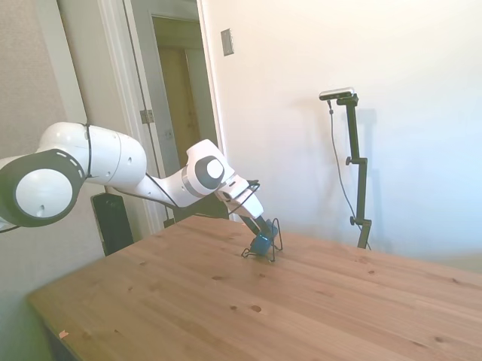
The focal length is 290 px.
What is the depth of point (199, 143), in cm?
80.7
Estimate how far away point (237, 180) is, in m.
0.822
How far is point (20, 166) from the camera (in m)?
0.396
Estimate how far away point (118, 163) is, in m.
0.550
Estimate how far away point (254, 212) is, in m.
0.794
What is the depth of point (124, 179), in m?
0.574
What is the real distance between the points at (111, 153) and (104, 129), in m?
0.053
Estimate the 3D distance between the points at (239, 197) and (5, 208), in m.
0.509
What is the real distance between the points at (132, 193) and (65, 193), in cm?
25.7
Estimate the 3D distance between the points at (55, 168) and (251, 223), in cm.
62.1
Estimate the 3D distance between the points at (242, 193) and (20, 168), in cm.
50.7
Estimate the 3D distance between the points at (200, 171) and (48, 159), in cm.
35.5
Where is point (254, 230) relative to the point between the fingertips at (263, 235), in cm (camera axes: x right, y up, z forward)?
-2.9, 1.1, 3.2
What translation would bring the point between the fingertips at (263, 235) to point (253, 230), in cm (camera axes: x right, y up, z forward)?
-3.1, 1.1, 3.1
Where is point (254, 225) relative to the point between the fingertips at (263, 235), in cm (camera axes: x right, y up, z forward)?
-2.9, 2.8, 3.2
